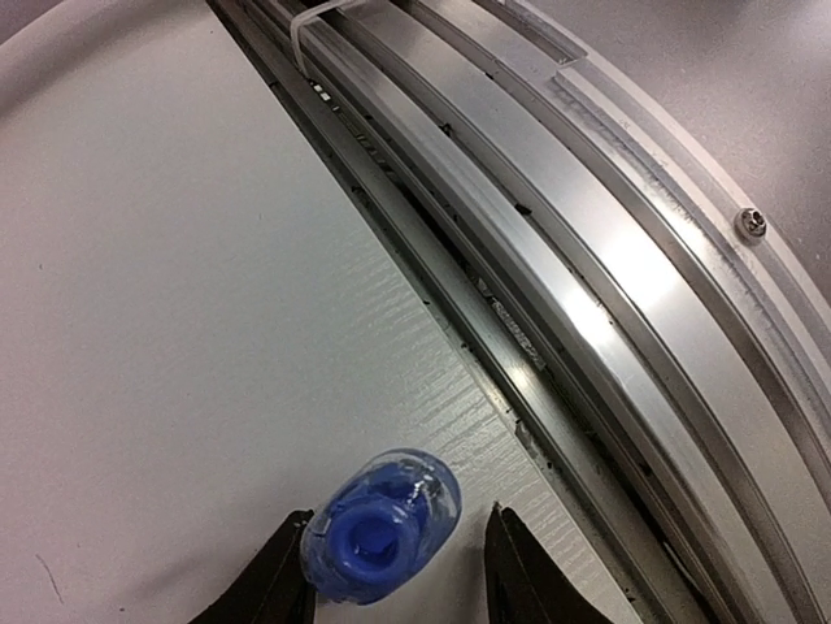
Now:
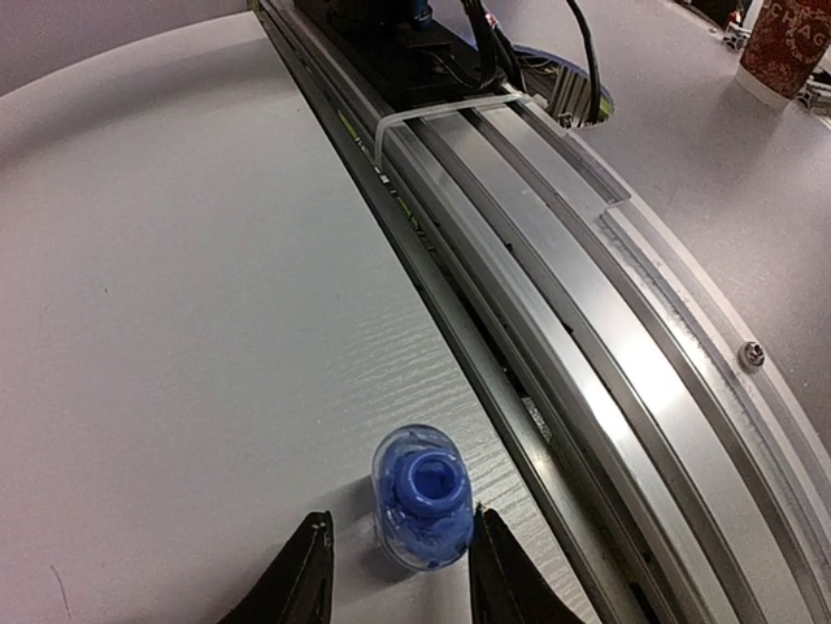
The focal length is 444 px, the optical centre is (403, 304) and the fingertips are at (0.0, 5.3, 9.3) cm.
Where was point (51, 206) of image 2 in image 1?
out of view
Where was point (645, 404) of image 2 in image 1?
[627, 293]
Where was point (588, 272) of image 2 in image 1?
[543, 143]
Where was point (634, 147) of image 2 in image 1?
[588, 4]
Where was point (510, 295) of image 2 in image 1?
[450, 183]
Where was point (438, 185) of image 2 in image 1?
[359, 74]
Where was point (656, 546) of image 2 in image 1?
[655, 464]
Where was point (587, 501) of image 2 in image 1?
[573, 407]
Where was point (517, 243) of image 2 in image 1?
[454, 122]
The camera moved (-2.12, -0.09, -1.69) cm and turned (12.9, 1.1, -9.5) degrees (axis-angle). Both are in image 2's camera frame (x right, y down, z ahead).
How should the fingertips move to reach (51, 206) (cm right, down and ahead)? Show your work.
Match in image 1: out of view, so can't triangulate
Depth by eye ~ 17.1 cm
Right of the camera ~ -17.8 cm
Down from the camera ~ -5.0 cm
Offset = (right, down, depth) - fingertips = (-17.8, -5.0, 17.1) - (0.0, 5.3, 9.3) = (-17.8, -10.3, 7.8) cm
Between the fingers? no
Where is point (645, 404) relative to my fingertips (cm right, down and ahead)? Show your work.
Match in image 1: (627, 293)
Lens distortion: too large to triangulate
Depth by eye ~ 12.4 cm
Right of the camera ~ 7.7 cm
Down from the camera ~ 3.2 cm
Offset = (right, down, depth) - fingertips = (7.7, 3.2, 12.4) - (0.0, 5.3, 9.3) = (7.7, -2.1, 3.1) cm
Between the fingers? no
